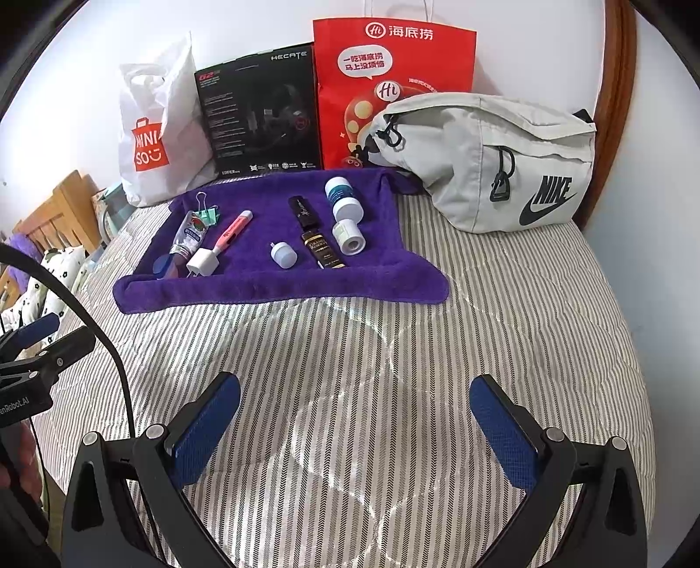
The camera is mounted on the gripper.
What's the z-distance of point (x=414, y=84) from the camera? 28.3cm.
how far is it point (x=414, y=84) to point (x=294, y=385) 40.4cm.
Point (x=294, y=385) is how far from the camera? 21.7cm.
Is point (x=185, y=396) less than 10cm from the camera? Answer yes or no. No.
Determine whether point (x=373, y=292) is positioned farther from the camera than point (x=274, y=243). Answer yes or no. No.
